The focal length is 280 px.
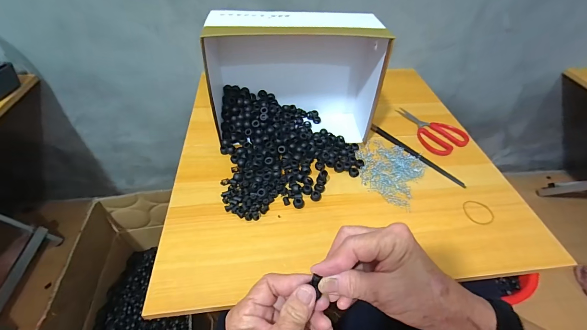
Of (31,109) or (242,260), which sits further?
(31,109)

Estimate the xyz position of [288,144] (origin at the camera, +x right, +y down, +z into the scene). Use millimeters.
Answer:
(-8, -40, 540)

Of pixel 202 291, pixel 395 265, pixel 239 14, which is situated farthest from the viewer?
pixel 239 14

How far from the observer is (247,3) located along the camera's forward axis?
65.3 centimetres

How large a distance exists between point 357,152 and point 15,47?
2.659 ft

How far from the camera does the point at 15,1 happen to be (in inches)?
23.80

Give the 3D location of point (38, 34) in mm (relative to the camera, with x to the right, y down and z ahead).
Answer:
(-570, -294, 645)

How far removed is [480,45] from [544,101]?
1.431ft

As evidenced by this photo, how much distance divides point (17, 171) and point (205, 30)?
0.885m

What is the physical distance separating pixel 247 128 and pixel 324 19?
0.236 metres

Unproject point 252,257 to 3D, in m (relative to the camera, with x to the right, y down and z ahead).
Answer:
(-0.057, 0.130, 0.401)

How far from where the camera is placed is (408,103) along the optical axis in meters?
0.707

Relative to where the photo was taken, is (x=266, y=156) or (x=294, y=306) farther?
(x=266, y=156)

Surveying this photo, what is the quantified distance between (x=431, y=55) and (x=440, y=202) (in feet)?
1.772

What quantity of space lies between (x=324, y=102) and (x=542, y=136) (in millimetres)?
1065

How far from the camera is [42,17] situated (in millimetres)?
626

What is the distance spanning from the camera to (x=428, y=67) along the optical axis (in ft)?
2.774

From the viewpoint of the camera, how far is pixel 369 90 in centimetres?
58.1

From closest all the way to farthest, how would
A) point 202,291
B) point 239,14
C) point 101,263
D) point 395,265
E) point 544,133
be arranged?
point 395,265 < point 202,291 < point 239,14 < point 101,263 < point 544,133

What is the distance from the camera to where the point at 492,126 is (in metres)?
1.015

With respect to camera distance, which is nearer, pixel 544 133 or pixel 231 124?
pixel 231 124

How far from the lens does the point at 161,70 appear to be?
741 millimetres

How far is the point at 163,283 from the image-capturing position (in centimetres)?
37.4
